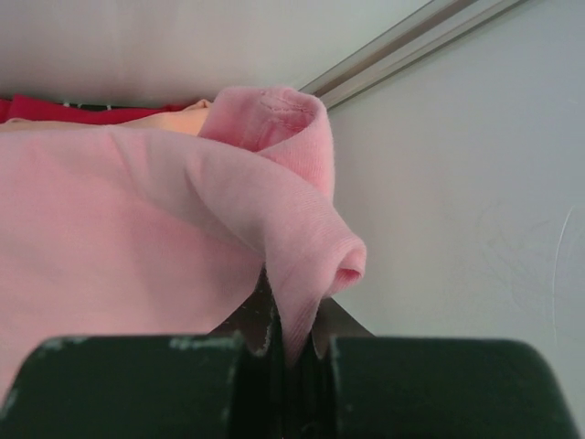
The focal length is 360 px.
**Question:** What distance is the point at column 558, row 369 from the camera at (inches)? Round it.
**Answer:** approx. 10 inches

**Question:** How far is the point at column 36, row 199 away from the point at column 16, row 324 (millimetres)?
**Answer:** approx. 61 millimetres

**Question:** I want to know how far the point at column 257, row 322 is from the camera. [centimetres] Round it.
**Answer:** approx. 8 centimetres

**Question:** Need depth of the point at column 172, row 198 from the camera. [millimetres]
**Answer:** approx. 158 millimetres

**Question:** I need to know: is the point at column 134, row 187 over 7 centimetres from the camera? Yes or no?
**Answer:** yes

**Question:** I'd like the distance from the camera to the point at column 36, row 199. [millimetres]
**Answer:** approx. 165 millimetres

